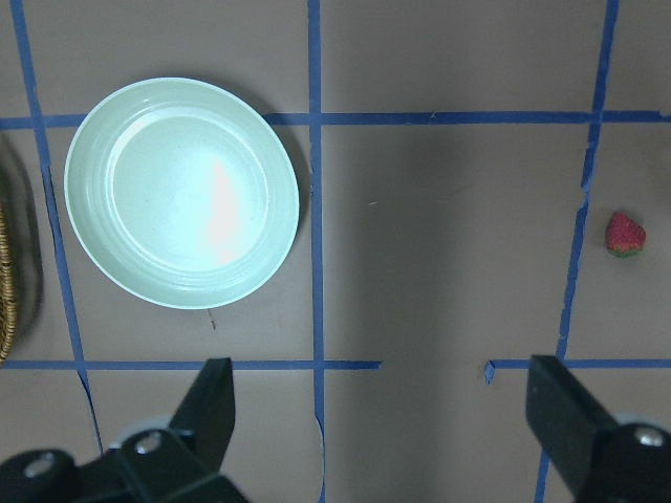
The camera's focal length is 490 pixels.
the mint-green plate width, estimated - 8 inches
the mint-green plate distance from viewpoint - 17 inches
